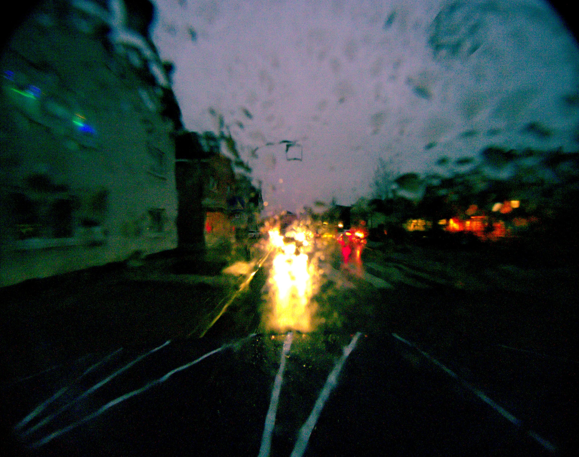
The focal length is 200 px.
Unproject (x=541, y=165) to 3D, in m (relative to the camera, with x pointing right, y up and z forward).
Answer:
(29.29, 7.61, 23.74)

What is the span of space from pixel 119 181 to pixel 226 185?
537 inches

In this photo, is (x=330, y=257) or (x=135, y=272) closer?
(x=135, y=272)

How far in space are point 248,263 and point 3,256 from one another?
704 cm

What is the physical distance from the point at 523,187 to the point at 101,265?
37.3 m

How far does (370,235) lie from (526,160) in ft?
62.0

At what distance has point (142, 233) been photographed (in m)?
8.14

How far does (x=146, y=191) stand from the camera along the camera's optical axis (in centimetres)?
840

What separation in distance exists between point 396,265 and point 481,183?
1164 inches

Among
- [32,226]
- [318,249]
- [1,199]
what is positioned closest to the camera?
[1,199]

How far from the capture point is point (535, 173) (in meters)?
23.6

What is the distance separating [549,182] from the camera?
14.7 ft

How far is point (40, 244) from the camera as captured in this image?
15.2 ft

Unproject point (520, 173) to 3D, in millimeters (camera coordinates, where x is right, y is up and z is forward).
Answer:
(27199, 6764, 24026)

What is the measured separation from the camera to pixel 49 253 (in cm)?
467

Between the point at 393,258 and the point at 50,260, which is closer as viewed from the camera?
the point at 50,260

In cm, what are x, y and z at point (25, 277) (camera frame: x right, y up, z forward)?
(-555, -97, 425)

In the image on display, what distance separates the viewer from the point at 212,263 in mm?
9544

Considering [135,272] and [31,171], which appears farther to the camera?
[135,272]

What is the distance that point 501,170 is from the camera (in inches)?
1018

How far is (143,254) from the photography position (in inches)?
322

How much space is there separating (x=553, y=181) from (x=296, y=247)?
12.5 metres

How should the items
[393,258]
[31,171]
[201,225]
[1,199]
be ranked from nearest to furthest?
[1,199] < [31,171] < [393,258] < [201,225]
